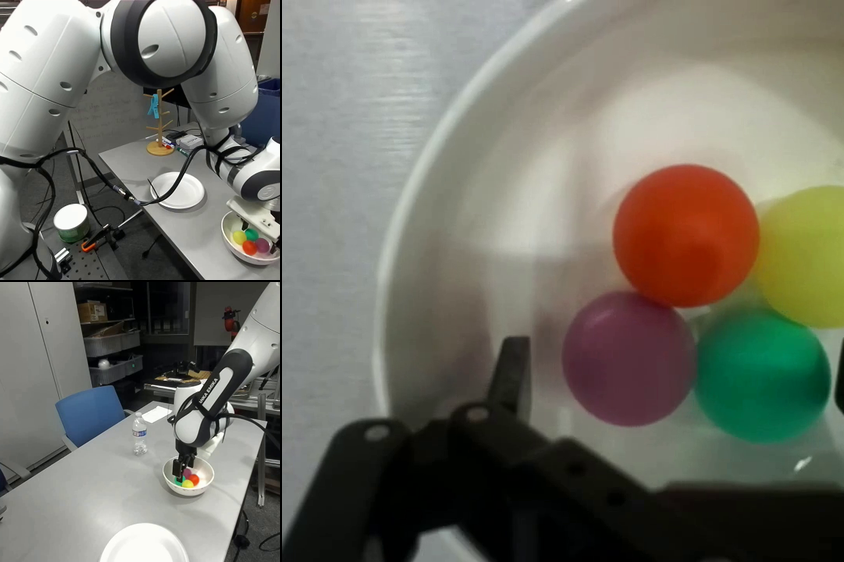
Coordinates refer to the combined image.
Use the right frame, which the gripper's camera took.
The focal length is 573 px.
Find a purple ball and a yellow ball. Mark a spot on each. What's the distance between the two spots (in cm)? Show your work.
Purple ball: at (628, 358), depth: about 16.3 cm
Yellow ball: at (830, 257), depth: about 14.9 cm
Difference in the image plane: about 5.8 cm
Depth difference = 16.3 - 14.9 = 1.4 cm
Total distance = sqrt(difference in the image plane^2 + depth difference^2) = sqrt(5.8^2 + 1.4^2) = 6.0 cm
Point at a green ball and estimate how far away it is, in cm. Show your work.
Position in the image: (764, 375)
Edges: (731, 435), (789, 320)
Size in the image = sqrt((789 - 731)^2 + (435 - 320)^2) = 129 px
True size: about 3.8 cm
Distance = focal length * true size / size in the image = 573 * 3.8 / 129 = 16.9 cm
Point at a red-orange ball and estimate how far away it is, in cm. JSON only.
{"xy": [687, 235], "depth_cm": 14.5}
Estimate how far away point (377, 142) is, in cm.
18.3
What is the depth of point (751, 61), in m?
0.149
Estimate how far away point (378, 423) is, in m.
0.109
